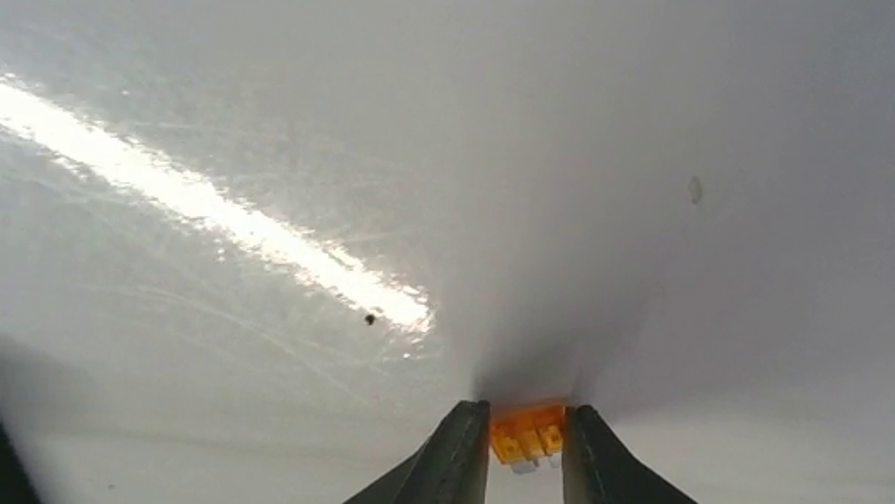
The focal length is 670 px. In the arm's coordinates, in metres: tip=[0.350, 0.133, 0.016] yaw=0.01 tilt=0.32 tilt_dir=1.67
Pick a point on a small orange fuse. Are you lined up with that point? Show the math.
Small orange fuse: pixel (528, 431)
Where the gripper would land: (512, 415)
Error right in the picture ≈ 0.004 m
Error up in the picture ≈ -0.003 m
Picture right, in the arm's axes = (cos(yaw), sin(yaw)) = (cos(0.01), sin(0.01)) = (1.000, 0.010)
Picture up, in the arm's axes = (-sin(yaw), cos(yaw)) = (-0.010, 1.000)
Move = error right * picture right + error up * picture up = 0.004 * (1.000, 0.010) + (-0.003) * (-0.010, 1.000) = (0.004, -0.003) m
Target = tip + move = (0.350, 0.133) + (0.004, -0.003) = (0.354, 0.130) m
Distance to move = sqrt(0.004^2 + (-0.003)^2) = 0.005 m
Lined up (within 0.02 m)? 0.005 < 0.02, so yes
